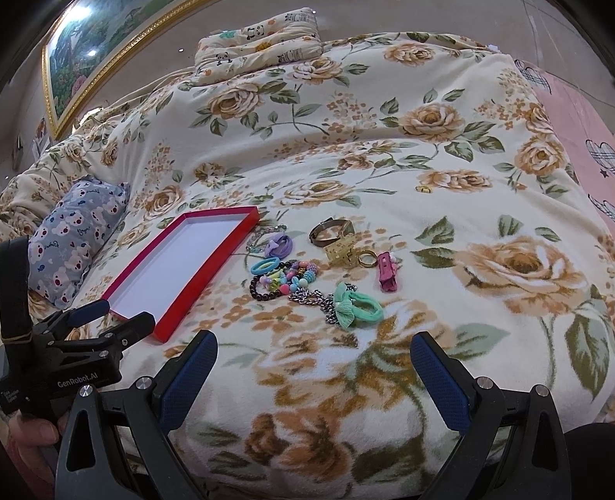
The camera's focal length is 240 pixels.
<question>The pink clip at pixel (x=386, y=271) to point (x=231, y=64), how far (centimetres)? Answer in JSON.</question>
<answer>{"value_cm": 79.9}</answer>
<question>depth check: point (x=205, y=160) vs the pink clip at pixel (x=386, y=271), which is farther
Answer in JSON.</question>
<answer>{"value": "point (x=205, y=160)"}</answer>
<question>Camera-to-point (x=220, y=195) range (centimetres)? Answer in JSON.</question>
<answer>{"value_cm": 60.8}</answer>
